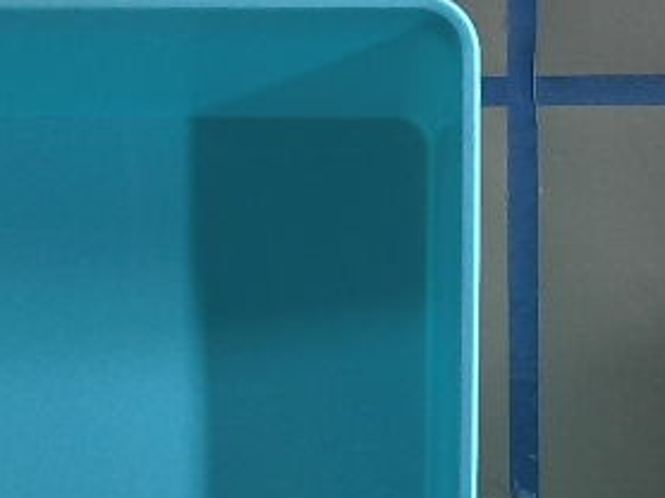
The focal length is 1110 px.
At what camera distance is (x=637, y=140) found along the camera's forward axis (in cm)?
36.4

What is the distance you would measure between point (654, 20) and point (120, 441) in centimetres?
22.3

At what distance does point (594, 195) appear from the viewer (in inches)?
14.32

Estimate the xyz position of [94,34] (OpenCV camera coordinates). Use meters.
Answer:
(-0.061, -0.054, 0.297)

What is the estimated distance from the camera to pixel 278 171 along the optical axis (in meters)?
0.37

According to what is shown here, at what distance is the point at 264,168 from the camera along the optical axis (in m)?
0.37

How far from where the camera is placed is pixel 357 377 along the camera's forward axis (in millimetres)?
363

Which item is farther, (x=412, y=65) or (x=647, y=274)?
(x=647, y=274)

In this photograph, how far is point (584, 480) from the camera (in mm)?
357

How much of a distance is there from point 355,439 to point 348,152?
0.309 feet

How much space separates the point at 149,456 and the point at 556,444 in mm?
134

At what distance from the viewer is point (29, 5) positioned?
278mm

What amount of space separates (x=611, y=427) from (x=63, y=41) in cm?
20.4

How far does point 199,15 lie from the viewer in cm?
28.1

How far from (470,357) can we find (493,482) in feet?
0.37

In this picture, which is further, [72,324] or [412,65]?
[72,324]

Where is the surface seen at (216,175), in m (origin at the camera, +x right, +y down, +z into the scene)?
(-0.038, -0.024, 0.372)

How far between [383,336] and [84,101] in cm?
11.9

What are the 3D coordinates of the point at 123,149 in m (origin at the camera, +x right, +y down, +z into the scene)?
(-0.068, -0.032, 0.375)

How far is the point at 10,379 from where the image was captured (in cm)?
37.2
